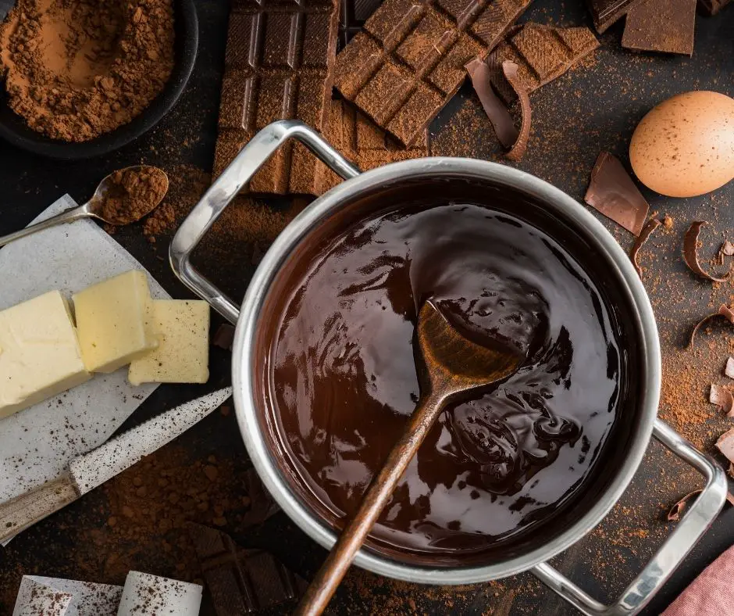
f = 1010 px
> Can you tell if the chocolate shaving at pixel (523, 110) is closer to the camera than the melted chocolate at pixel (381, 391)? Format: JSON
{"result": false}
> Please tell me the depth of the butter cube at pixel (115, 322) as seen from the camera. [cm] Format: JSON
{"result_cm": 45}
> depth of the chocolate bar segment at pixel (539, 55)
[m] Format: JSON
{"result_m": 0.46}
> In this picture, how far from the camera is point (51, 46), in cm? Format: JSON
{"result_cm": 46}
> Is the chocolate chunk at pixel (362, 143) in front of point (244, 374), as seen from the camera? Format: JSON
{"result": false}
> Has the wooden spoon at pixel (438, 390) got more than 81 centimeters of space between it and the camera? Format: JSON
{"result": false}
